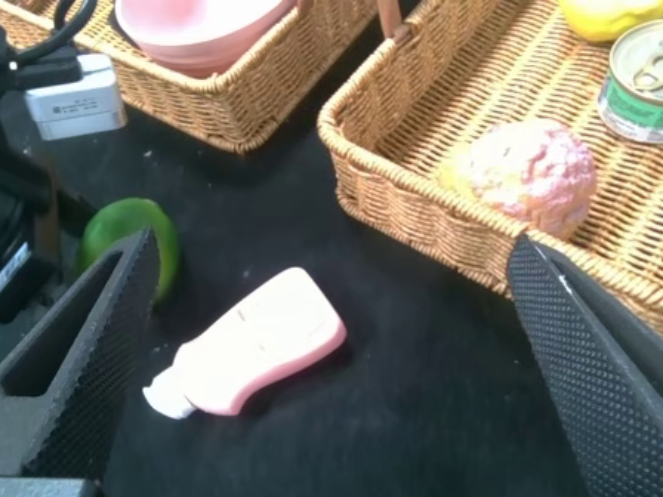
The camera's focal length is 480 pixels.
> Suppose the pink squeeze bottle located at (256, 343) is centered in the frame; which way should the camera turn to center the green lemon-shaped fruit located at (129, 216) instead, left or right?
Left.
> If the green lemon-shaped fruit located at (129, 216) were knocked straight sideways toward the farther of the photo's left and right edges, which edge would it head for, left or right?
Right.
